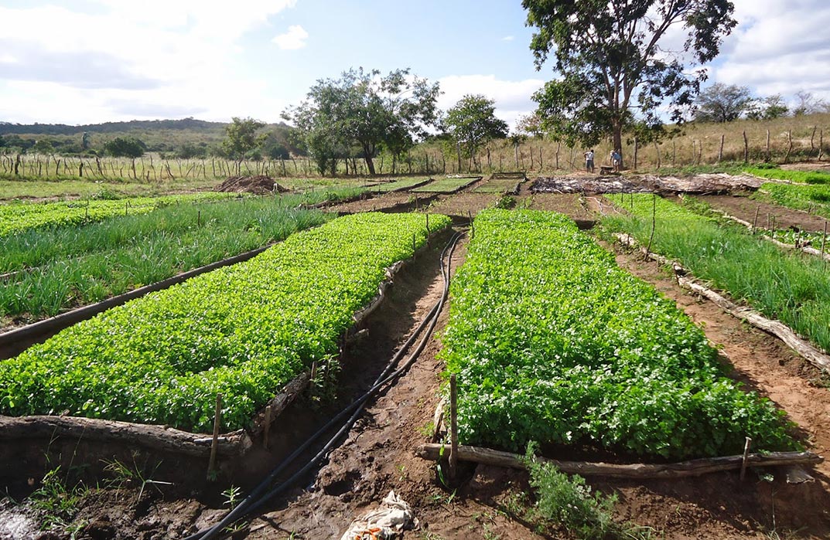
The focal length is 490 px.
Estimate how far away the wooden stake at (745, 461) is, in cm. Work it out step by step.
Edges: (749, 437), (741, 480)
Actual size ≈ 32.1 cm
Apparent size = √((749 - 741)² + (480 - 437)²) = 44 px
Distance = focal length × actual size / apparent size = 490 × 32.1 / 44 = 357.5 cm
